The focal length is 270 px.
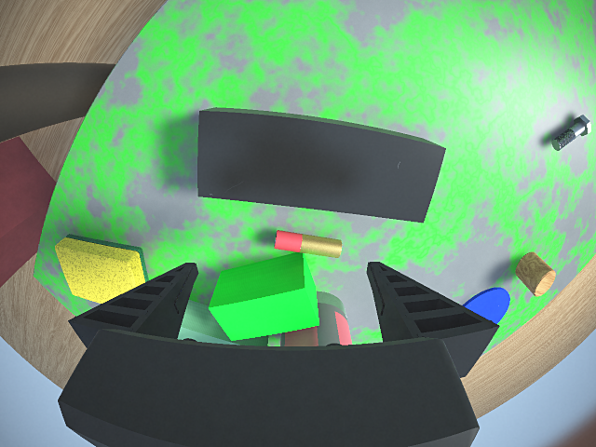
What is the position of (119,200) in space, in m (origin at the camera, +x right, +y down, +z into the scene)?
(-0.150, -0.019, 0.191)

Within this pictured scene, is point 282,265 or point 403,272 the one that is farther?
point 403,272

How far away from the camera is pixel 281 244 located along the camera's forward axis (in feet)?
0.64

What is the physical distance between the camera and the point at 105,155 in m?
0.17

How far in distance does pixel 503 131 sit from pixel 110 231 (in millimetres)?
352

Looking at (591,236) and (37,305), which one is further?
(37,305)

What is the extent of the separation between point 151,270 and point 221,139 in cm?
15.5

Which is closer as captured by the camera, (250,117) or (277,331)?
(250,117)

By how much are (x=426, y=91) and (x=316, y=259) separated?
0.15m

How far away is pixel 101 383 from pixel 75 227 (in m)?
0.24

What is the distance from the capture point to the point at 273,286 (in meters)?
0.18

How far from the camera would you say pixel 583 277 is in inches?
52.64

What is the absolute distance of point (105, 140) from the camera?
167mm

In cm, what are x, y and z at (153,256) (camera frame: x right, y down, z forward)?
(-13.0, 3.0, 21.6)

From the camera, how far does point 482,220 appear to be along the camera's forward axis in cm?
20.4

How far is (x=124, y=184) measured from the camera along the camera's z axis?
18.4 centimetres

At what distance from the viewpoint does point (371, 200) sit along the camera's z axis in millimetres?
158
